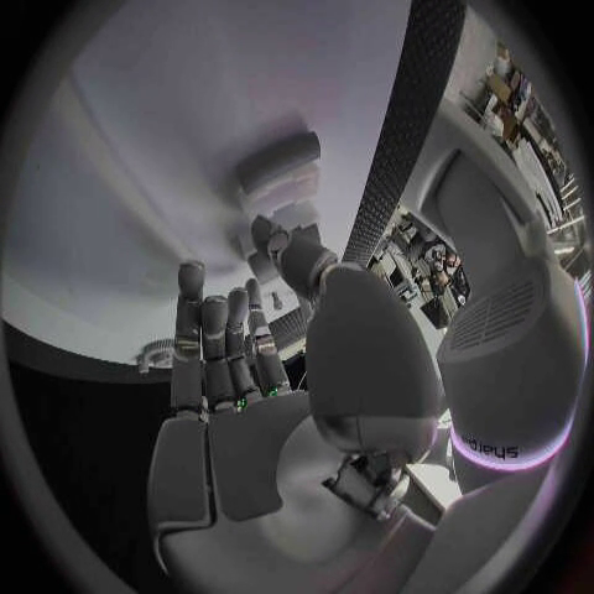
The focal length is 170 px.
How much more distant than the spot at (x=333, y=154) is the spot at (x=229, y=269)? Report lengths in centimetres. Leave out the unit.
5.1
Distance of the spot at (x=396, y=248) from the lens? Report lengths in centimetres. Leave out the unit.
203.5
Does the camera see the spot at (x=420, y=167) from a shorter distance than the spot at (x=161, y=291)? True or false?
False.
